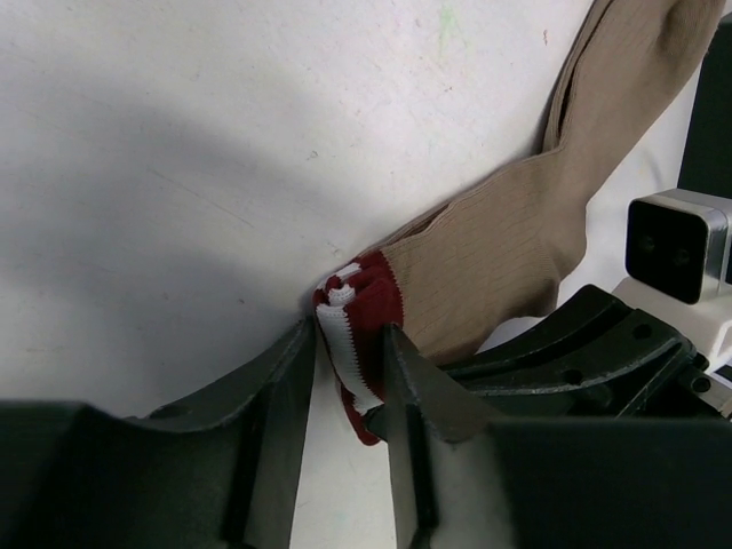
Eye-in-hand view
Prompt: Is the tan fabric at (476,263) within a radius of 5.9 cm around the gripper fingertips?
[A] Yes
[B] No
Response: B

